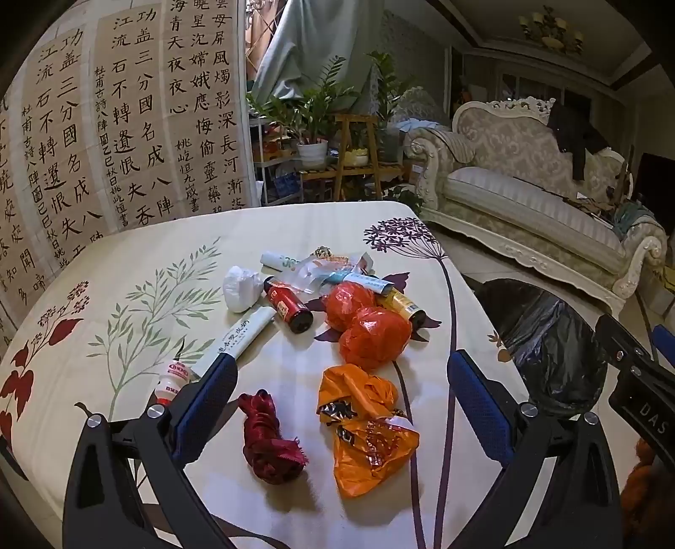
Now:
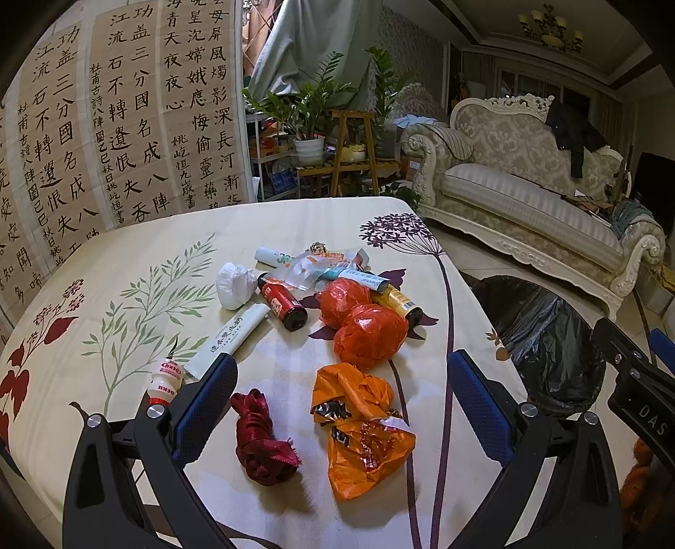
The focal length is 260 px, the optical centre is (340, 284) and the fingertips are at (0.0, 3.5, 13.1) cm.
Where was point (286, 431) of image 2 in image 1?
[292, 430]
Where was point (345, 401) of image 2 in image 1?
[351, 401]
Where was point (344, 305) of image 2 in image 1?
[350, 308]
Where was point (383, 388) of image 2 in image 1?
[388, 388]
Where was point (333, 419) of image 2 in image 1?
[339, 419]
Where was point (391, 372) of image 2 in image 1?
[395, 373]
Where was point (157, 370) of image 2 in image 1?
[164, 371]
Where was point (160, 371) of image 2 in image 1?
[167, 372]
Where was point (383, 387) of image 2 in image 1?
[387, 387]
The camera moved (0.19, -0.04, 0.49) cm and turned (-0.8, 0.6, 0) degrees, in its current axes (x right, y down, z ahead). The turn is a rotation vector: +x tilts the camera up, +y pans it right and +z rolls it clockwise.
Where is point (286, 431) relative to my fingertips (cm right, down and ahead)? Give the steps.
Same point in image 1: (292, 430)
Lens distortion: too large to triangulate
Depth by eye ≈ 15.1 cm
Right of the camera ≈ -3.7 cm
Down from the camera ≈ 9.8 cm
Offset = (right, down, depth) - fingertips = (-3.7, 9.8, 15.1) - (0.0, 3.5, 13.1) = (-3.7, 6.3, 2.0) cm
Between the fingers? no
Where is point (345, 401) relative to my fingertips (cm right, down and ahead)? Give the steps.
Same point in image 1: (351, 401)
Lens distortion: small
Corrected for the turn = (351, 401) rotated by (0.8, -0.6, 0) degrees = (348, 397)
Disparity in y = 397 - 401 = -4 px, too small to triangulate
Depth by eye ≈ 14.0 cm
Right of the camera ≈ 0.3 cm
Down from the camera ≈ 6.8 cm
Offset = (right, down, depth) - fingertips = (0.3, 6.8, 14.0) - (0.0, 3.5, 13.1) = (0.3, 3.3, 0.9) cm
Between the fingers? no
